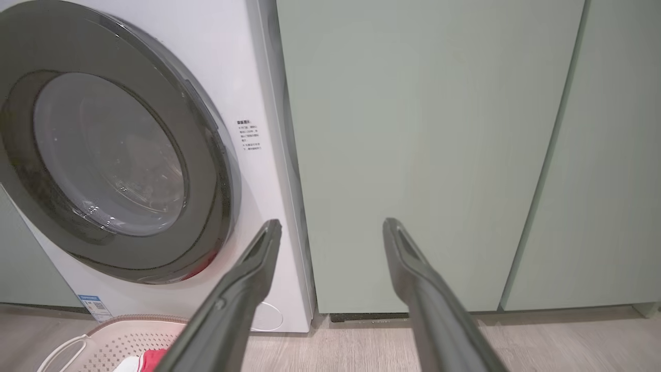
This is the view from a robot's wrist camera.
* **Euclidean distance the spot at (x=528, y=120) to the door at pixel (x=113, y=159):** 75.4 cm
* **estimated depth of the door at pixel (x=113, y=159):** 48.8 cm
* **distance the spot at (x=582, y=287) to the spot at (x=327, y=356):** 60.6 cm
